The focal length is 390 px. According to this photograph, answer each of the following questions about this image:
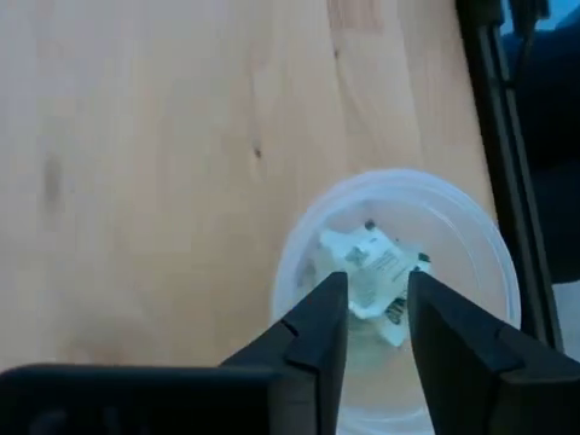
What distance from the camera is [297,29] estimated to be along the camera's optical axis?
0.717 ft

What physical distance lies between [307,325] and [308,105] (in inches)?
6.38

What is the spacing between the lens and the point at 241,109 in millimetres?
202

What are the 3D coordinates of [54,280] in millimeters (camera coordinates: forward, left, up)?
(170, 96, -26)

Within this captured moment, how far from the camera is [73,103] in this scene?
0.601ft

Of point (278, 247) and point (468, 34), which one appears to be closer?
point (278, 247)

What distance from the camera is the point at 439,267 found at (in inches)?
8.35

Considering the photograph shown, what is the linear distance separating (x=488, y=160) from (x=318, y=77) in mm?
122

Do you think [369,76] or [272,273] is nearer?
[272,273]

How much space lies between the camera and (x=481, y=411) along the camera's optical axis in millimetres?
60

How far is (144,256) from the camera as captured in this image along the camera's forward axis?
0.588ft

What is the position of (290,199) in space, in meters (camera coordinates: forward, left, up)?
(0.201, -0.001, 0.009)

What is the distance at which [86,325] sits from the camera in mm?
169

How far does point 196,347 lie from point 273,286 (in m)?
0.043

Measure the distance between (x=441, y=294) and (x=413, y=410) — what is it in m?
0.142

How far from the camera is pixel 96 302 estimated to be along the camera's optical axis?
0.172 metres

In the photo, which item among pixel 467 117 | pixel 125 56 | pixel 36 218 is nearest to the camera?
pixel 36 218
